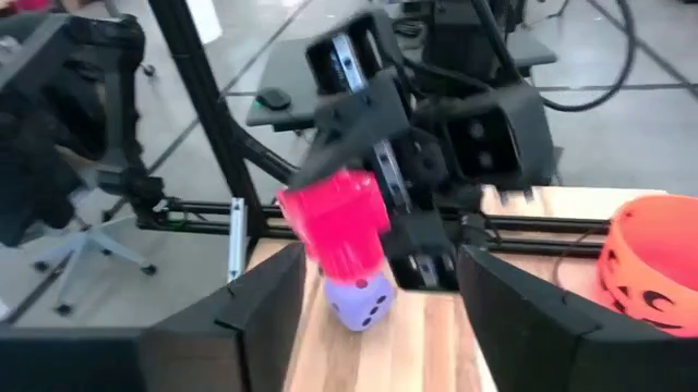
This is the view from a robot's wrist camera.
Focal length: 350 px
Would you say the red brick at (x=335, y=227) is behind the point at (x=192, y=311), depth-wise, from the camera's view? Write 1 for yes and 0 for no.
1
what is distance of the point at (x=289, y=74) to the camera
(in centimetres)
108.6 centimetres.
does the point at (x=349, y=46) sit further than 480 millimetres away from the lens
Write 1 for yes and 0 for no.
0
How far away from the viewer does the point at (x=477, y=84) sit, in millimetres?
251 millimetres.
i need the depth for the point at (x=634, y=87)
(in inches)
103.7 inches.
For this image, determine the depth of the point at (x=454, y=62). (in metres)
0.254 metres.
